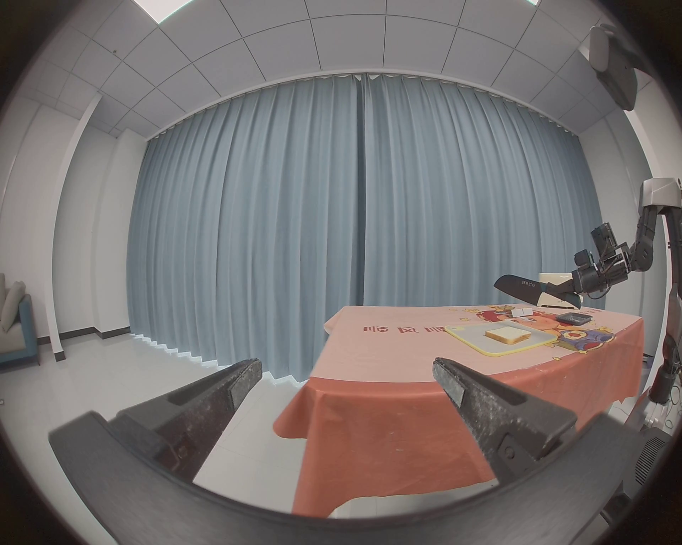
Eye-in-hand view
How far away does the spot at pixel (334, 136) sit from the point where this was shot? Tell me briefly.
4.3 feet from the camera.
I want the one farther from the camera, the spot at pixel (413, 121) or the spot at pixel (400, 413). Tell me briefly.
I'd go with the spot at pixel (413, 121).
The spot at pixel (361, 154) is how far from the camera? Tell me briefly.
Approximately 4.2 feet.
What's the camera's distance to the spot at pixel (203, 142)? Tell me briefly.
Depth: 4.7 feet.
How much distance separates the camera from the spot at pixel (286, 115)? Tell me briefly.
Depth: 4.4 feet.
